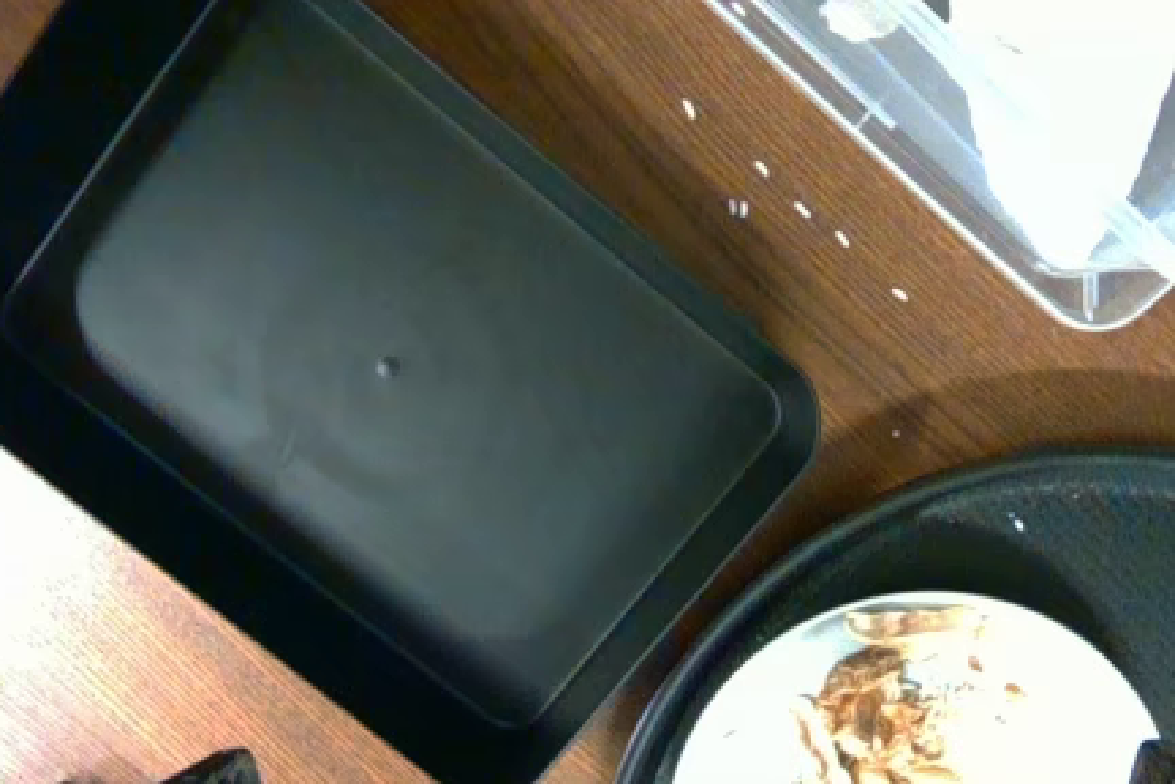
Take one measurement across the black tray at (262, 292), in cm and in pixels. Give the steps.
Actual span ≈ 28.0 cm
Edges: (5, 89), (680, 608)
Span in the image = √((680 − 5)² + (608 − 89)²) = 851 px
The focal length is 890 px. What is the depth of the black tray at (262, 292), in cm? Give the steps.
Distance from the camera = focal length × actual span / span in the image = 890 × 28.0 / 851 = 29.3 cm
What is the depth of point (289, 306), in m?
0.323
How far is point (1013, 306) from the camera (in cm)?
32.1
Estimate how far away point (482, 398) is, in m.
0.326
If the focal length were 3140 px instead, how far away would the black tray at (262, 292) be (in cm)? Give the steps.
Distance from the camera = focal length × actual span / span in the image = 3140 × 28.0 / 851 = 103.3 cm
